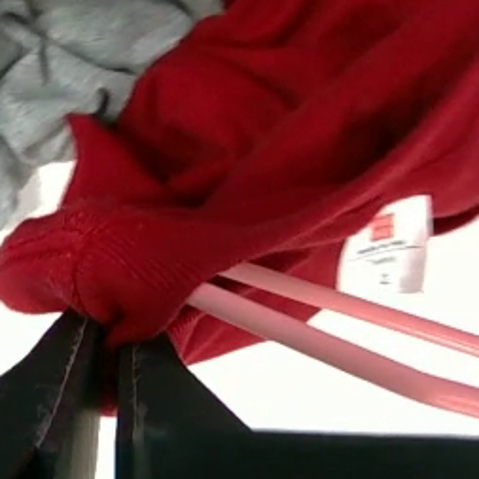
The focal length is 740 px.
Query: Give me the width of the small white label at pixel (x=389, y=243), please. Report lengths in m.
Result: Around 0.019 metres across.
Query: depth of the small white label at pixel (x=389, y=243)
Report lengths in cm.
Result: 18.4 centimetres.
